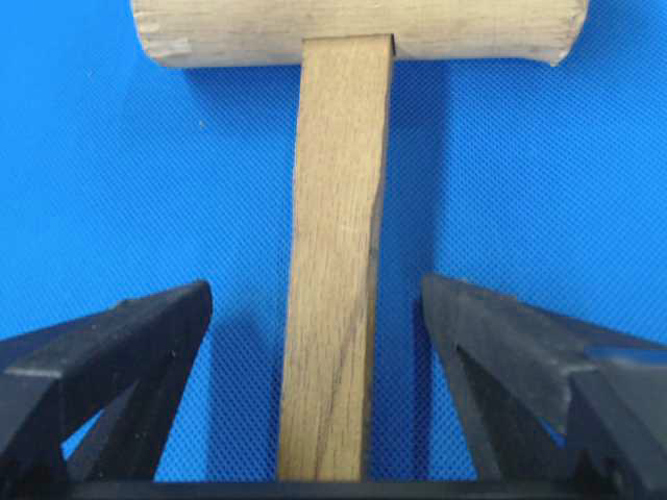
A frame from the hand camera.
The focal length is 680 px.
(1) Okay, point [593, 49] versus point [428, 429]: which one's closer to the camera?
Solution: point [428, 429]
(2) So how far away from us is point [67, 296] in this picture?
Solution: 164 millimeters
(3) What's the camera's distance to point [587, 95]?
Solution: 167 millimeters
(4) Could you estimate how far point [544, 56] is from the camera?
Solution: 149 millimeters
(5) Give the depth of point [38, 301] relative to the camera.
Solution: 165 millimeters
